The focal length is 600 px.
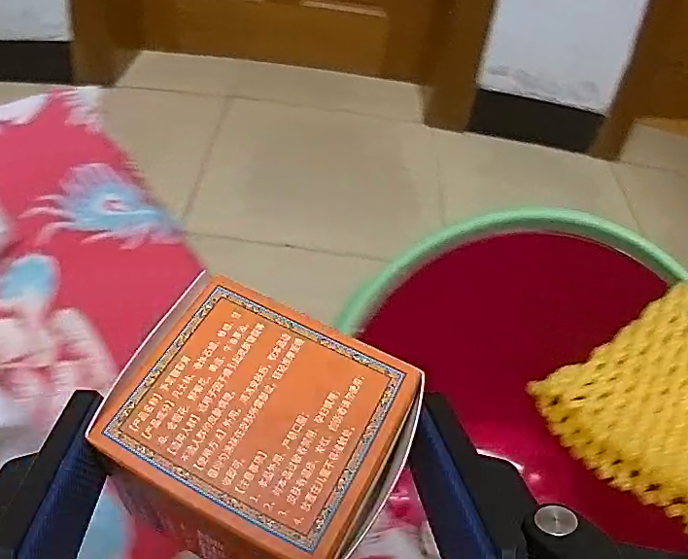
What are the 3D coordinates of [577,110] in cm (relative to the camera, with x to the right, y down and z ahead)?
(59.0, -40.7, 137.3)

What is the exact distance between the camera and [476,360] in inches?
17.38

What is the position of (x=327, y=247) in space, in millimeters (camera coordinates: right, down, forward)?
(-29, -59, 1103)

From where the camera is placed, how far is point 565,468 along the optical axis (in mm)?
484

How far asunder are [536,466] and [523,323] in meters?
0.166

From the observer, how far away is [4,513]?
73 mm

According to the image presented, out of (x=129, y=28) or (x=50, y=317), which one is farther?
(x=129, y=28)

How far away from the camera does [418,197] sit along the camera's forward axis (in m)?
1.234

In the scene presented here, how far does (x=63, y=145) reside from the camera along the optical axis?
33.3cm

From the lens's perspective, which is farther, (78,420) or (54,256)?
(54,256)

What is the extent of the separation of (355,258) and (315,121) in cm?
44.7

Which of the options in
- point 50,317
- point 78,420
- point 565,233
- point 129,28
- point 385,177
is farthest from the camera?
point 129,28

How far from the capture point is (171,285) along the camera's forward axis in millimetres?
270

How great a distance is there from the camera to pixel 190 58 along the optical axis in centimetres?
150.8

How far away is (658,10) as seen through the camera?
114.9 cm

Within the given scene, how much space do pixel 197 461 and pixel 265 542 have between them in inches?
0.70

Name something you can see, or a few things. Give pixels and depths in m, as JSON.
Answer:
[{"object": "box", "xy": [255, 424], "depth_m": 0.100}]

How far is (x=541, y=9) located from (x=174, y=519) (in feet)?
4.442
